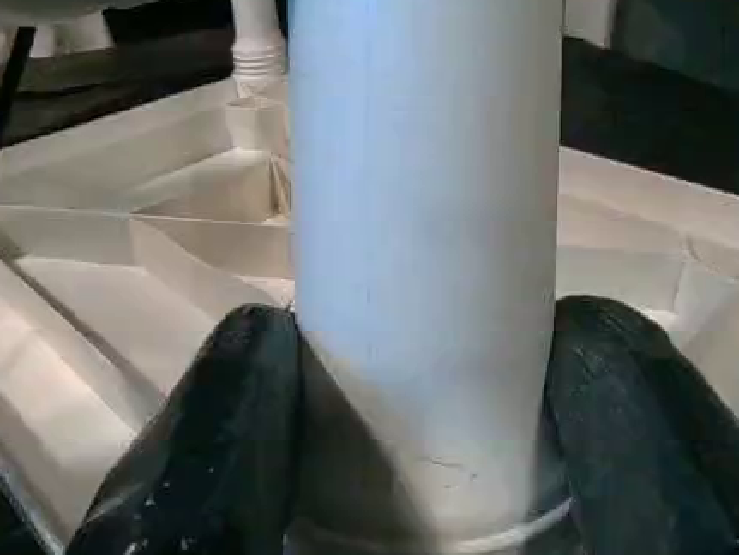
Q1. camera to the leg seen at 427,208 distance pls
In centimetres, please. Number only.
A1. 8.6

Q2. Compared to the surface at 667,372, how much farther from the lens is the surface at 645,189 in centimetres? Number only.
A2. 26.9

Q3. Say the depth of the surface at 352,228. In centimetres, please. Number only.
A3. 9.0

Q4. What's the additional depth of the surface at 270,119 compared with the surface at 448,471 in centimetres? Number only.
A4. 37.4

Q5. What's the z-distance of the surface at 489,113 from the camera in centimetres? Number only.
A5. 8.5

